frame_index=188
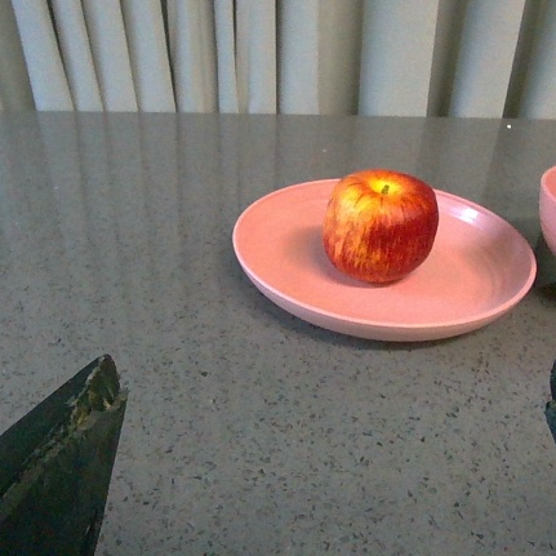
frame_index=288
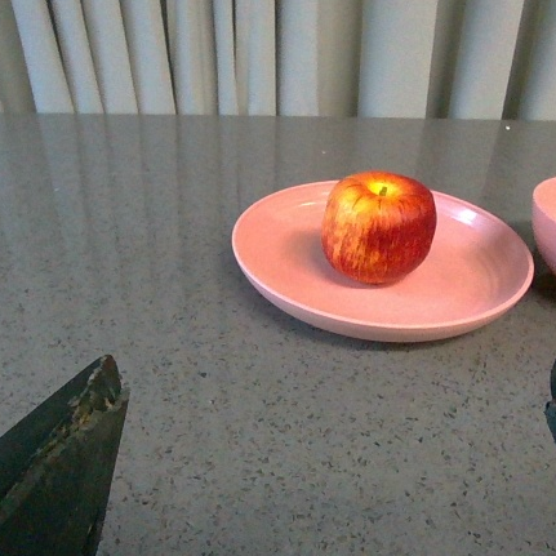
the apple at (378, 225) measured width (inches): 3
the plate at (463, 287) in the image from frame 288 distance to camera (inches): 13
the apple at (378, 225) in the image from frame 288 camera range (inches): 12
